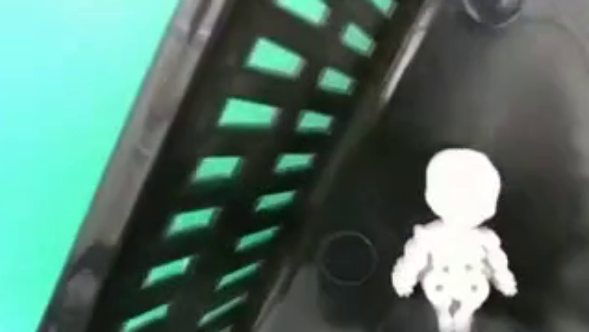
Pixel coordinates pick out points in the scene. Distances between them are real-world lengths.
Input: I'm wondering how far the spot at pixel (389, 180) is from the spot at pixel (43, 229). Answer in a sentence.
Output: The distance separating the spot at pixel (43, 229) and the spot at pixel (389, 180) is roughly 89 millimeters.
Input: which one is more distant the spot at pixel (163, 104) or the spot at pixel (389, 180)
Answer in a sentence.
Output: Between the spot at pixel (389, 180) and the spot at pixel (163, 104), the one that lies farther from the camera is the spot at pixel (389, 180).
Input: Estimate depth: the spot at pixel (43, 229). Answer in a sentence.
Output: The distance between the lens and the spot at pixel (43, 229) is 164 millimeters.
Input: Find which of the spot at pixel (65, 127) and the spot at pixel (478, 89) lies farther from the camera. Answer in a sentence.
Output: Of the spot at pixel (65, 127) and the spot at pixel (478, 89), the camera is farther from the spot at pixel (65, 127).
Input: Estimate how far from the lens the spot at pixel (288, 251) is. Answer in a sentence.
Output: From the lens, the spot at pixel (288, 251) is about 144 millimeters away.
Input: The spot at pixel (578, 262) — depth? Answer in a sentence.
Output: The camera's distance to the spot at pixel (578, 262) comes out to 127 millimeters.
Input: Report the point-to-point distance between the spot at pixel (478, 89) and the spot at pixel (288, 251). Answer in a sentence.
Output: The distance from the spot at pixel (478, 89) to the spot at pixel (288, 251) is 57 millimeters.
Input: Tell me how far it is between the spot at pixel (578, 262) and the spot at pixel (163, 104). Answer in a sentence.
Output: A string stretched from the spot at pixel (578, 262) to the spot at pixel (163, 104) would measure 96 millimeters.
